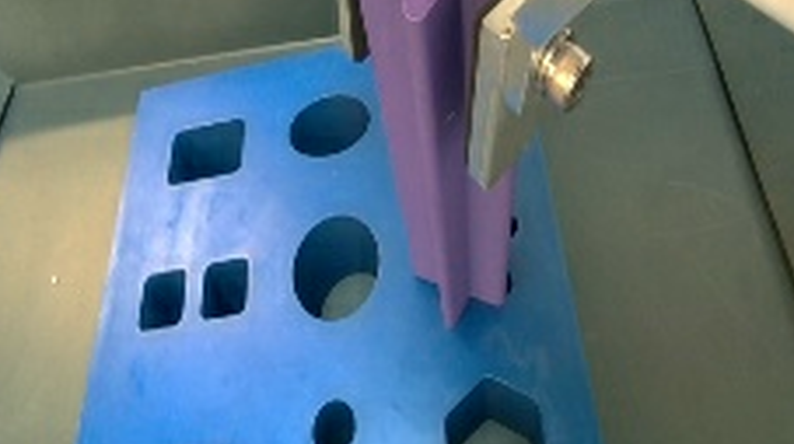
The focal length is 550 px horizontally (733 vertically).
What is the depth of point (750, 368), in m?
0.269
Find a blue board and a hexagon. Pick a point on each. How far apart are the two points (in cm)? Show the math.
Blue board: at (271, 347), depth ~ 25.3 cm
Hexagon: at (494, 435), depth ~ 26.8 cm
Difference across the image ~ 11.2 cm
Depth difference = 26.8 - 25.3 = 1.5 cm
Straight-line distance = sqrt(difference across the image**2 + depth difference**2) = sqrt(11.2**2 + 1.5**2) = 11.3 cm
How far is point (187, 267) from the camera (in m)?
0.277
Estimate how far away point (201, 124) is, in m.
0.316
